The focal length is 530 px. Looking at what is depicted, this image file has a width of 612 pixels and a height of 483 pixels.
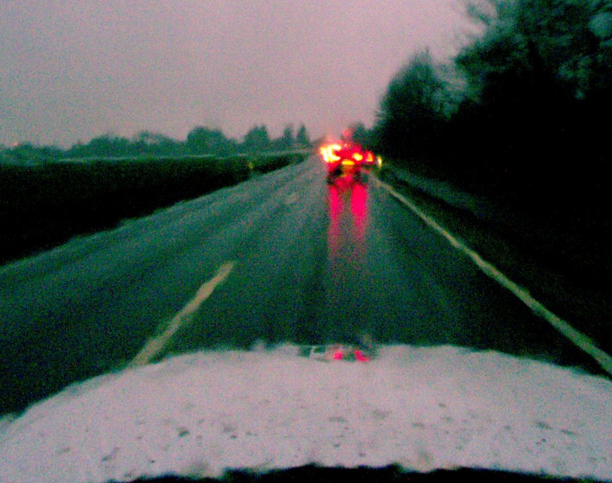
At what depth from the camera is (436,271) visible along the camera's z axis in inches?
252

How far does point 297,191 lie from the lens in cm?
1833

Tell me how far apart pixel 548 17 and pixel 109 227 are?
1394cm

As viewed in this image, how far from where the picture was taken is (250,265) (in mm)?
7032

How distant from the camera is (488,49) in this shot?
690 inches

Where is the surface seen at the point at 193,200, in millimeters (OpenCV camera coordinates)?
(-3677, -1340, 17555)

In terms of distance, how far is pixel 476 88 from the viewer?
18.6m

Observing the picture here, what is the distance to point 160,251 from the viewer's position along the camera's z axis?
27.8 feet

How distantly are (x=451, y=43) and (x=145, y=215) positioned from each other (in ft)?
66.4

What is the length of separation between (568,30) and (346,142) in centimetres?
1102

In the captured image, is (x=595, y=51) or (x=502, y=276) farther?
(x=595, y=51)

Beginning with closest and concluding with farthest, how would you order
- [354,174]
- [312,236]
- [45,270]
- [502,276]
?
1. [502,276]
2. [45,270]
3. [312,236]
4. [354,174]

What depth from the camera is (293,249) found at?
26.4ft

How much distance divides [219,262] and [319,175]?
17.6 meters

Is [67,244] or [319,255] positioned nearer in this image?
[319,255]

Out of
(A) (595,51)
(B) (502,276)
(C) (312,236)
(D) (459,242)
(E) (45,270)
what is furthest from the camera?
(A) (595,51)

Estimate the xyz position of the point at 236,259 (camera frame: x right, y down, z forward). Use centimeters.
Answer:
(-93, 22, 731)

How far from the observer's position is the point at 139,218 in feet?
43.1

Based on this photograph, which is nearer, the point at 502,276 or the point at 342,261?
the point at 502,276

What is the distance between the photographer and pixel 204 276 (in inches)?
256

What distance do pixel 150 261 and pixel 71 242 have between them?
126 inches

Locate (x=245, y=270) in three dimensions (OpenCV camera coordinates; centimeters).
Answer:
(-76, 34, 697)

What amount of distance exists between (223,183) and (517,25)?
15.9 meters
